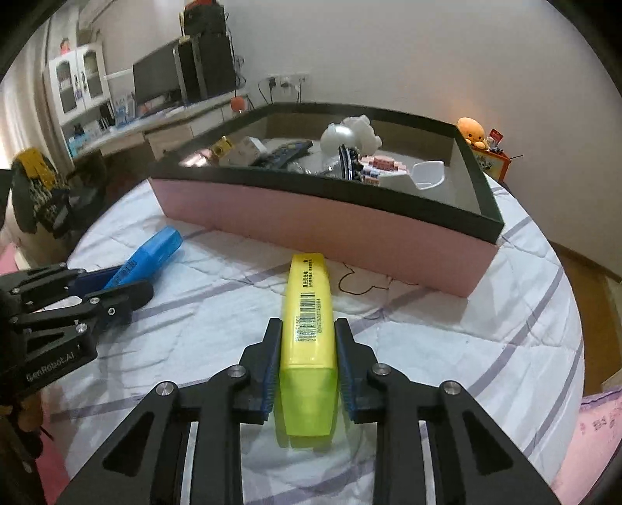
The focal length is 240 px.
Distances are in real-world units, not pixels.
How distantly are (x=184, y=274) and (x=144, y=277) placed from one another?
30 mm

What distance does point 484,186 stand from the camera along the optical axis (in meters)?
0.119

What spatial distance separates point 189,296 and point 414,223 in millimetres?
138

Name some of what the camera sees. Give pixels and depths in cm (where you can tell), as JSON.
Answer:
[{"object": "pink box", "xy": [311, 225], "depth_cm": 14.0}, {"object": "orange plush", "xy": [470, 132], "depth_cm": 73.1}, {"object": "blue highlighter", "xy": [151, 253], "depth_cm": 14.2}, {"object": "yellow highlighter", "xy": [306, 322], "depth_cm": 10.8}, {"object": "thin wire", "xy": [339, 283]}]

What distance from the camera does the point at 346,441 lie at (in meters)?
0.081

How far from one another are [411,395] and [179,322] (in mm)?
127

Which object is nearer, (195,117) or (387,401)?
(387,401)

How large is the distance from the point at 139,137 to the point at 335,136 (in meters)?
1.169

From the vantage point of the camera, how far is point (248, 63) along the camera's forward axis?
93.4 centimetres

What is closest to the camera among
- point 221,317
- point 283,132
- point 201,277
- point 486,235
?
point 486,235

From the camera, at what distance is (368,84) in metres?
0.893

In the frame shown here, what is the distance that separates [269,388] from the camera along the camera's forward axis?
74 mm

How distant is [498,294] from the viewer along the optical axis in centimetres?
12.2

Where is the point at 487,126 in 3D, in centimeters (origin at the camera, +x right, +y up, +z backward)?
(93.0, 71.5, -79.8)

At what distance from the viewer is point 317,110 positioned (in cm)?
28.7

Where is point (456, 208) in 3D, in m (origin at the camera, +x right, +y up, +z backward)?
(0.072, 0.028, -0.096)

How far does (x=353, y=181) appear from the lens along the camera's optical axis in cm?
11.2

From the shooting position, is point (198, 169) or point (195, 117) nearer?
point (198, 169)
